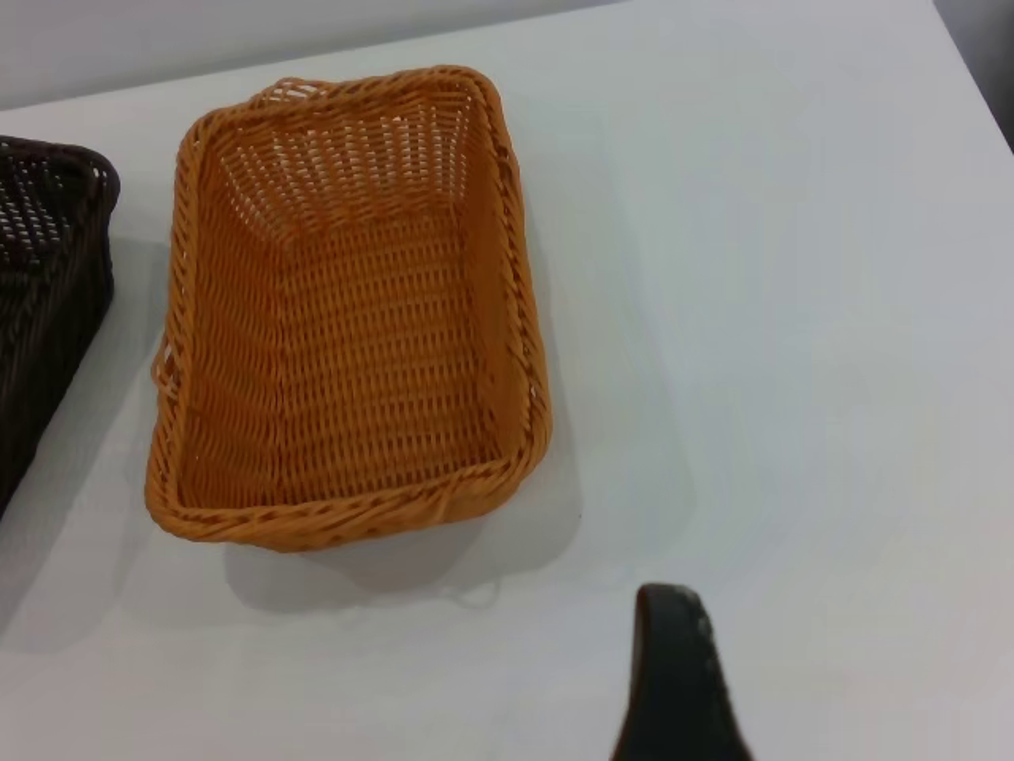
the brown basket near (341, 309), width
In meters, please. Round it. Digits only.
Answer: 0.19
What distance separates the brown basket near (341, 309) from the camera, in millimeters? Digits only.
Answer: 588
